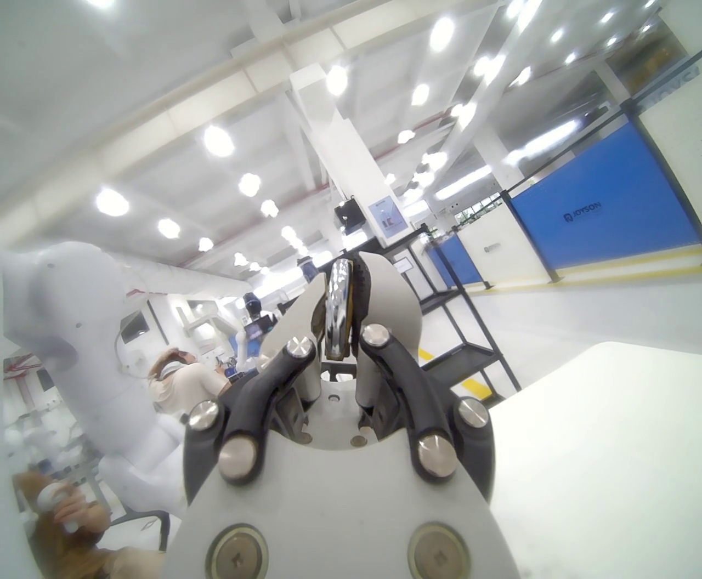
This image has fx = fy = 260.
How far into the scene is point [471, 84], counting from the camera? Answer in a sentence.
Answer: The camera's distance to point [471, 84] comes out to 4.90 m.
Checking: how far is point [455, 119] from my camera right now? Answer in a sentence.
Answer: The z-distance from the camera to point [455, 119] is 5.67 m.
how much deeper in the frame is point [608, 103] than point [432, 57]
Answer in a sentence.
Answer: Compared with point [432, 57], point [608, 103] is farther from the lens by 1.22 m.
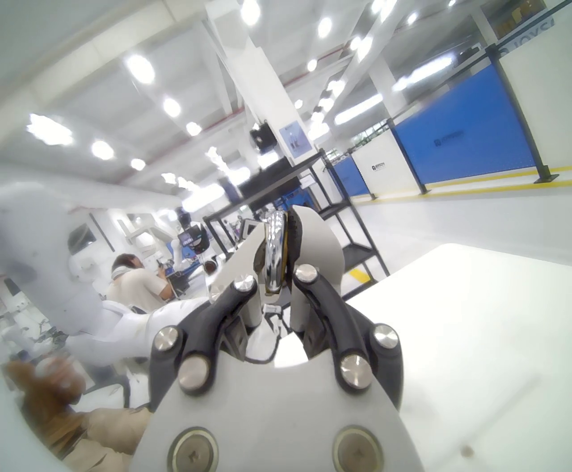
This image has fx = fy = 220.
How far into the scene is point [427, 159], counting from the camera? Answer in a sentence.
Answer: The camera's distance to point [427, 159] comes out to 2.56 m.
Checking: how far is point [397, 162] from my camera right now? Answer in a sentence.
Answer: The z-distance from the camera to point [397, 162] is 3.06 m.
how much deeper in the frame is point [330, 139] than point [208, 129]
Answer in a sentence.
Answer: Compared with point [208, 129], point [330, 139] is farther from the lens by 1.19 m.
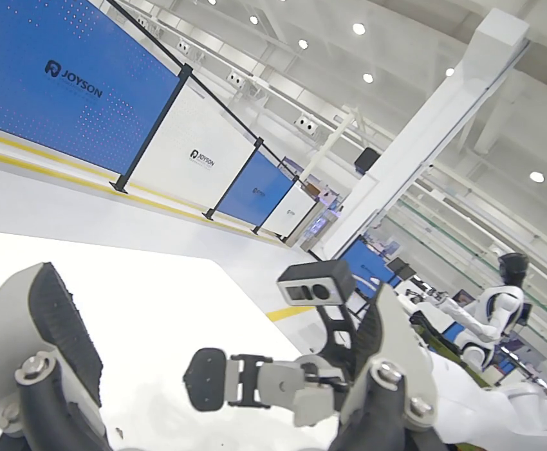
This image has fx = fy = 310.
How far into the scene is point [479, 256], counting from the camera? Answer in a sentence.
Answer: The camera's distance to point [479, 256] comes out to 6.74 m.
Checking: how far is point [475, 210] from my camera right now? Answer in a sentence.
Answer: The z-distance from the camera to point [475, 210] is 7.18 m.
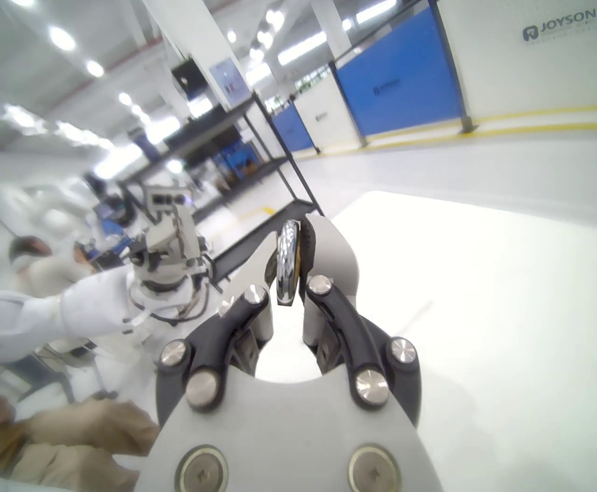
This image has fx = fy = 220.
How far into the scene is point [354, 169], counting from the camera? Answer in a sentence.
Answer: The camera's distance to point [354, 169] comes out to 2.67 m.
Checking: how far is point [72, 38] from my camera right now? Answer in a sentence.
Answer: The z-distance from the camera to point [72, 38] is 2.83 m.
